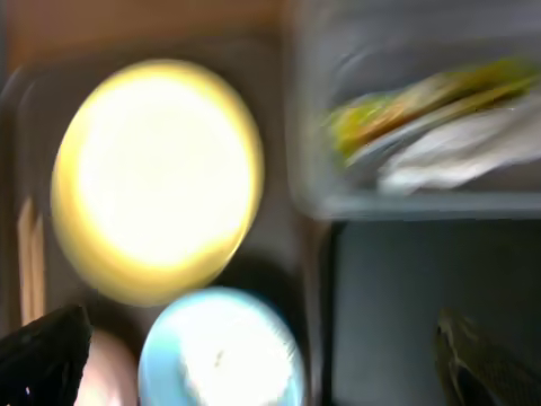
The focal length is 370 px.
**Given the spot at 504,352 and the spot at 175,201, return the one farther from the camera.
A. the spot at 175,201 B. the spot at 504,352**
A.

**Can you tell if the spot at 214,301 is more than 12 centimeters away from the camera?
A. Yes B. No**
A.

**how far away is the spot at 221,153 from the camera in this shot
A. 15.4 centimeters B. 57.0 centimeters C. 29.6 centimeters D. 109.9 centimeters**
C.

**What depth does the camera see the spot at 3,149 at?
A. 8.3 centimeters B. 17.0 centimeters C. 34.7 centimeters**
C.

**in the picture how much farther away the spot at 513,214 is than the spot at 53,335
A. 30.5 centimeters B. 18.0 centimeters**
B.

